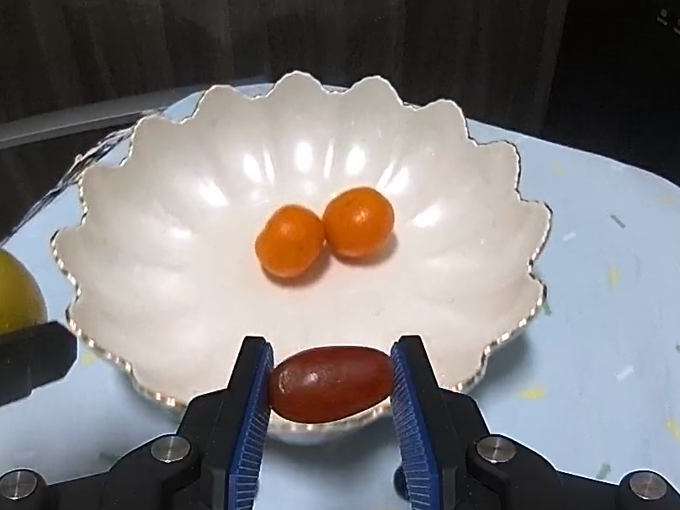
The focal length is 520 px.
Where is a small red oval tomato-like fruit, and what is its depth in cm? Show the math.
Pixel: (330, 383)
Edge pixels: (327, 346), (335, 421)
Apparent size = √((335 − 327)² + (421 − 346)²) = 75 px
Real size ≈ 1.7 cm
Distance from the camera = focal length × real size ÷ apparent size = 520 × 1.7 ÷ 75 = 11.8 cm
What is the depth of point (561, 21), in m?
0.621
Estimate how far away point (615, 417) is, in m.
0.243
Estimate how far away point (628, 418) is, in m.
0.241
